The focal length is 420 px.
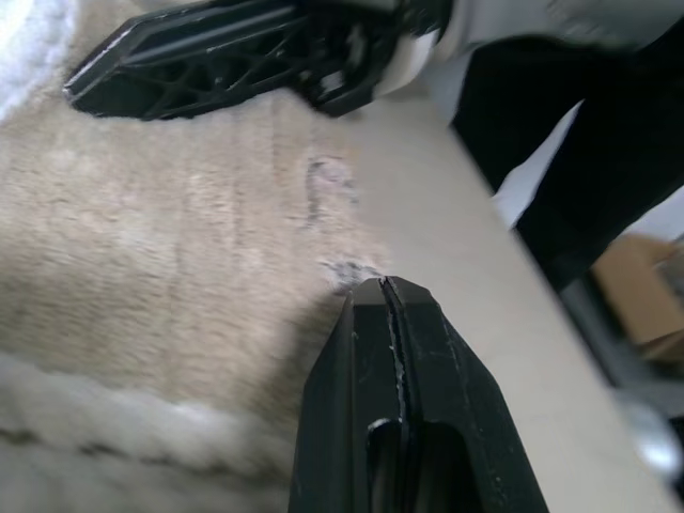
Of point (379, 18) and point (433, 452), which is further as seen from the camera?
point (379, 18)

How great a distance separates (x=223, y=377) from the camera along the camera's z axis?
79 millimetres

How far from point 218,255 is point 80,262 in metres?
0.027

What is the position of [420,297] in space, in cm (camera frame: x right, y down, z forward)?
(1.5, 0.7, 8.1)

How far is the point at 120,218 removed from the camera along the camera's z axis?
3.60 inches

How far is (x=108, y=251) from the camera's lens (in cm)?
8.5

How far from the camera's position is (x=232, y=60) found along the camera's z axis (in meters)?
0.121

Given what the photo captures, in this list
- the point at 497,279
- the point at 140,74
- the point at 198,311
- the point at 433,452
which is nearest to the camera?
the point at 433,452

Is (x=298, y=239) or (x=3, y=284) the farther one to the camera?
(x=298, y=239)

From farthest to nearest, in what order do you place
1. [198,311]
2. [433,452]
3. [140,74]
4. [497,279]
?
[497,279] → [140,74] → [198,311] → [433,452]

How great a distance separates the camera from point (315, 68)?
14.2 centimetres

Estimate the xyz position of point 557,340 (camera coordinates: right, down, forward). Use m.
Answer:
(0.072, 0.027, 0.140)

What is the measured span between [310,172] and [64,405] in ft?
0.277

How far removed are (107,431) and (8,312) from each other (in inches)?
1.10

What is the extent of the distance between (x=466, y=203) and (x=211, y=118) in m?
0.107

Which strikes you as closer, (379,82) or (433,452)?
(433,452)

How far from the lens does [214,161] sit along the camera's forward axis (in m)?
0.115

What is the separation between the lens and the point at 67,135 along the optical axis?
103 millimetres

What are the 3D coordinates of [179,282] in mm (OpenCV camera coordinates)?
(-34, 5, 87)

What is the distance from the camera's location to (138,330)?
7.9 centimetres

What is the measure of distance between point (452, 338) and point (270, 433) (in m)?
0.038

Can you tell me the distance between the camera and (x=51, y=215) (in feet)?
0.282
